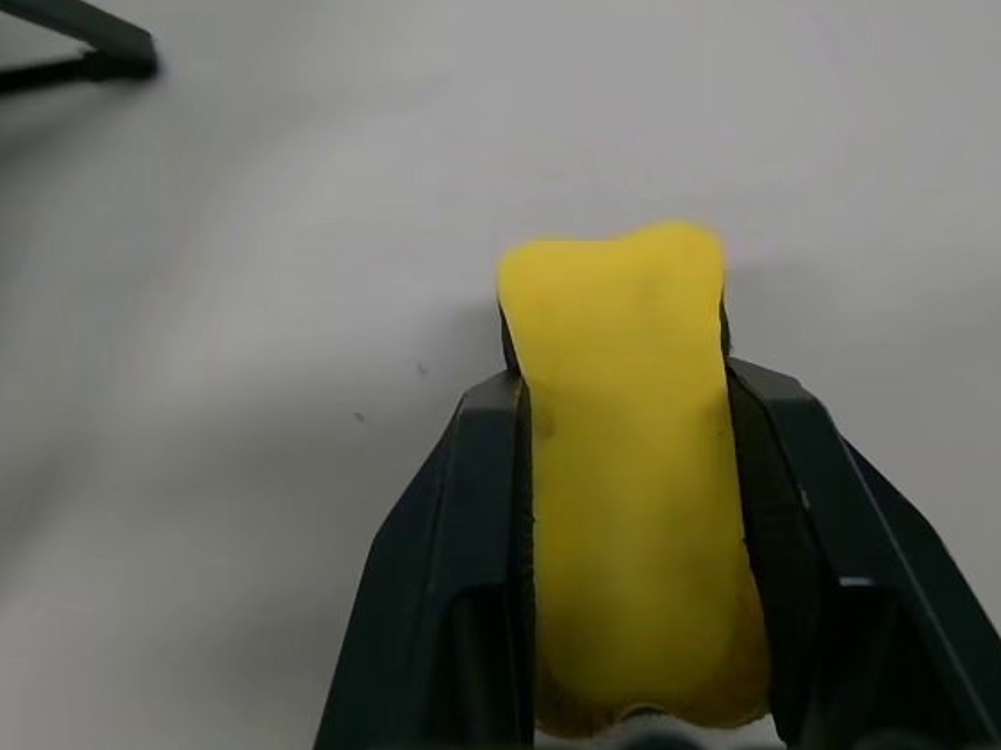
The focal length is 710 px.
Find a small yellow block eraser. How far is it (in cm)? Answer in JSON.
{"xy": [632, 506], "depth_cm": 8.4}
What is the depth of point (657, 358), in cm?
9.5
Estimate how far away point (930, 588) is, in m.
0.061
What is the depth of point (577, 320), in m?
0.095
